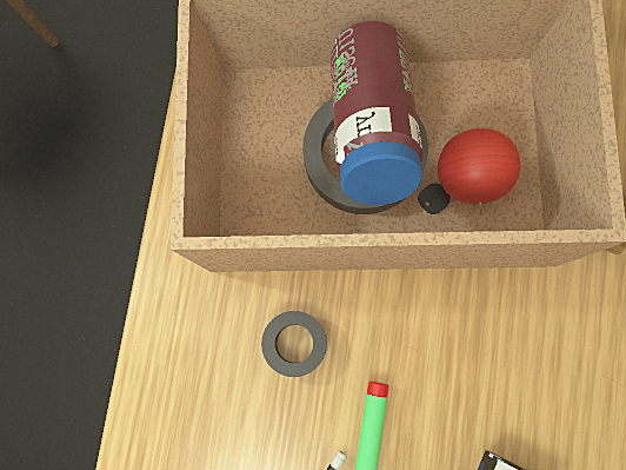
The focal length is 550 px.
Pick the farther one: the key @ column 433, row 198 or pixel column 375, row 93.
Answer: the key @ column 433, row 198
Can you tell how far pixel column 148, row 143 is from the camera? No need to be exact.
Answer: ~135 centimeters
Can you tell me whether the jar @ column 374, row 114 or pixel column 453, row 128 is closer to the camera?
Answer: the jar @ column 374, row 114
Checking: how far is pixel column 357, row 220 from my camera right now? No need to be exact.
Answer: ~49 centimeters
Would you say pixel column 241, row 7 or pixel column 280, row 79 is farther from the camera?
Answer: pixel column 280, row 79
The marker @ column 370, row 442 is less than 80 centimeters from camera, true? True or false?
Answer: true
